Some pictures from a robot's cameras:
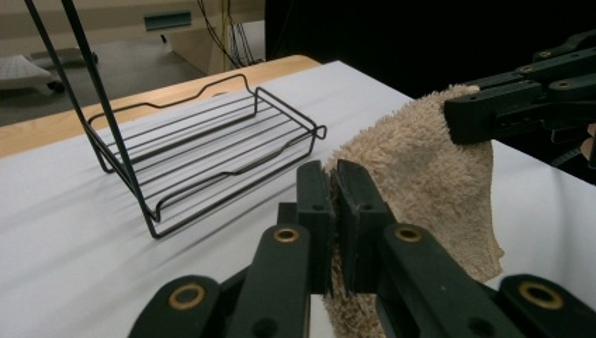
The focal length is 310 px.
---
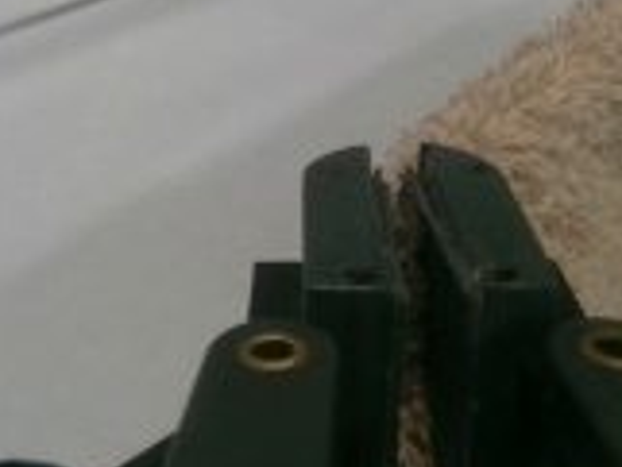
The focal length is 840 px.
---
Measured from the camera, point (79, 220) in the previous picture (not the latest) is 10.5 in away.
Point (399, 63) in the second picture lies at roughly 9.7 in from the camera.
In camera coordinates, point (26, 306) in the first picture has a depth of 8.3 in.
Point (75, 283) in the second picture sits 7.1 in from the camera.
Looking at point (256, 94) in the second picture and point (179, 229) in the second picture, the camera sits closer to point (179, 229) in the second picture.
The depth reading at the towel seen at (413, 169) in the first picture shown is 5.9 in.
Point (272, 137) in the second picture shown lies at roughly 8.6 in from the camera.
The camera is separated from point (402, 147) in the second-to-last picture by 5.6 in.
